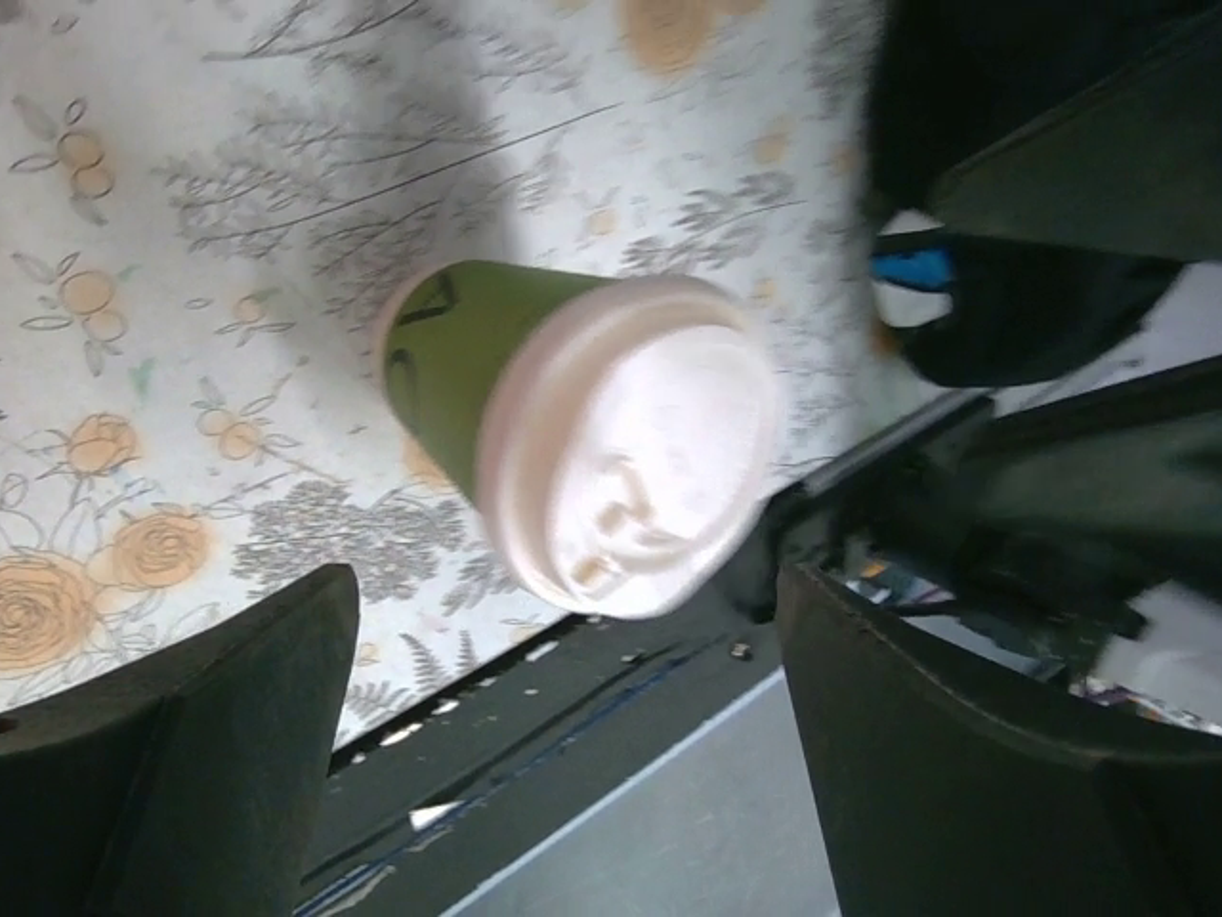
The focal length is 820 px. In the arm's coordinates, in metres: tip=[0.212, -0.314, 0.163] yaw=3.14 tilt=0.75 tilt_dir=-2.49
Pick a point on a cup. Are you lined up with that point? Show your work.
Cup: pixel (581, 390)
Going straight down, the gripper lands at: (291, 357)
Error right in the picture ≈ 0.026 m
Error up in the picture ≈ 0.019 m (measured parallel to the ground, though from here the point appears below the landing spot)
Picture right, in the arm's axes = (cos(yaw), sin(yaw)) = (cos(3.14), sin(3.14)) = (-1.000, 0.002)
Picture up, in the arm's axes = (-sin(yaw), cos(yaw)) = (-0.002, -1.000)
Move = error right · picture right + error up · picture up = 0.026 · (-1.000, 0.002) + 0.019 · (-0.002, -1.000) = (-0.026, -0.019) m
New position = tip + move = (0.212, -0.314) + (-0.026, -0.019) = (0.186, -0.333) m
Distance to move = √((-0.026)² + (-0.019)²) = 0.032 m
Lined up (within 0.02 m)? 0.032 ≥ 0.02, so no
